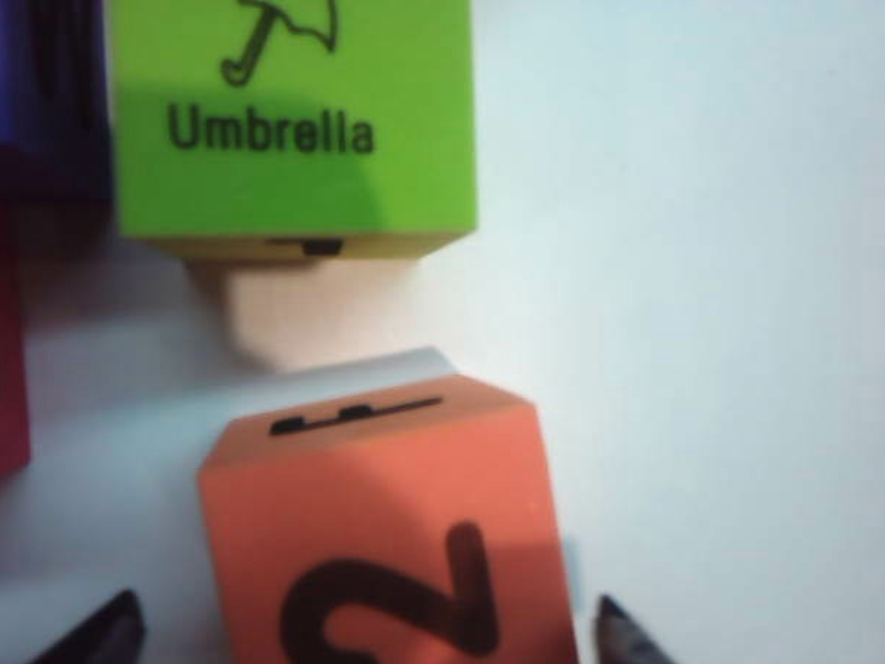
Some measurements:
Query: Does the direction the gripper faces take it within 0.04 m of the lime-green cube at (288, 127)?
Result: no
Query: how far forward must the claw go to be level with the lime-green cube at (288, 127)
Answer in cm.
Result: Close to 3.2 cm.
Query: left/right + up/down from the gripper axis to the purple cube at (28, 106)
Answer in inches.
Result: The gripper should go 1.8 in left and 2.5 in up.
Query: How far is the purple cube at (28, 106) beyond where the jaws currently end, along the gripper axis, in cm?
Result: Approx. 3.2 cm.
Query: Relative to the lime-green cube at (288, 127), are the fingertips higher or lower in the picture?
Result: The fingertips are lower in the picture.
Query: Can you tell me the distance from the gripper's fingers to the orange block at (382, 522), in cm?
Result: Looks like 1.5 cm.
